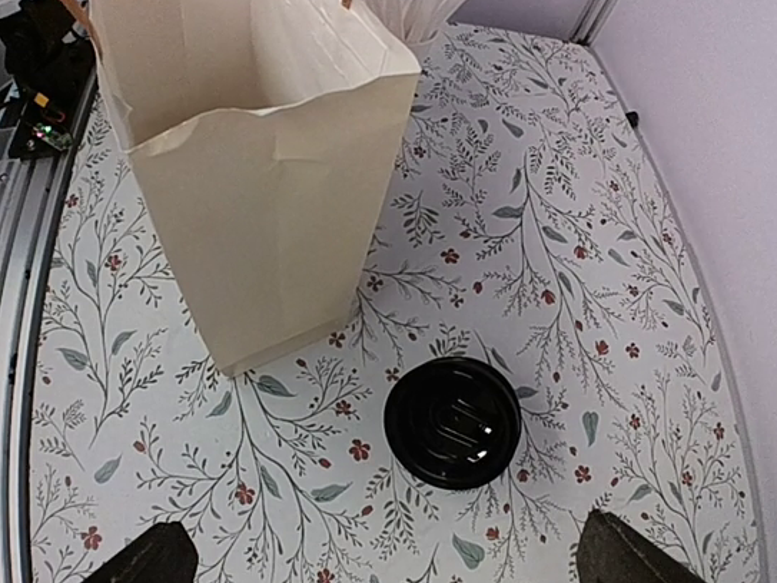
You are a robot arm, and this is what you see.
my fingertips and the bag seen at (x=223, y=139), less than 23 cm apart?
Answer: yes
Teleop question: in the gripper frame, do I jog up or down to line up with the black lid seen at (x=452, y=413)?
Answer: down
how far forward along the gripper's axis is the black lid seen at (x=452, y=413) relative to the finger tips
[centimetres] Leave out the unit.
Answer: 19.3
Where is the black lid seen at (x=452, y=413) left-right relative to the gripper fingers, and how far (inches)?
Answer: 2.0 right
